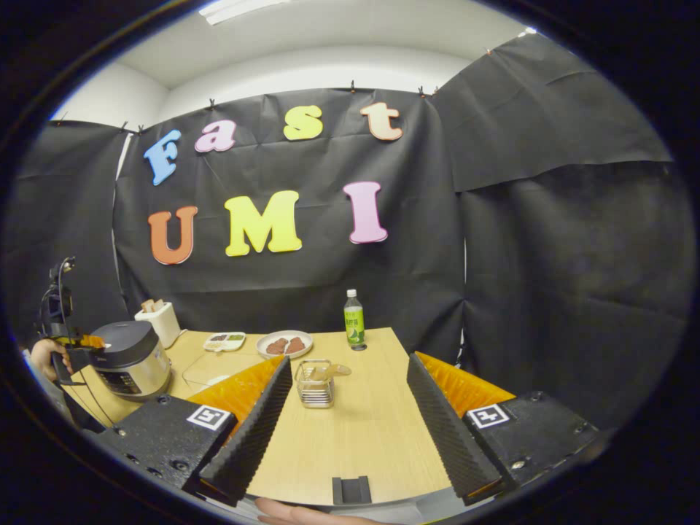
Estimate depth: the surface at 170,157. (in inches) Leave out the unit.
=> 33.0
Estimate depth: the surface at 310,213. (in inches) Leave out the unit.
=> 38.1
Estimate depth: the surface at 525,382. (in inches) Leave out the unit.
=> 24.2
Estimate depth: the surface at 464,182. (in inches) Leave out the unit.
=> 35.3
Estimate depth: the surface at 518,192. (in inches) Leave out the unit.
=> 25.2
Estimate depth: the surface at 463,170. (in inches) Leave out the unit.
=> 34.8
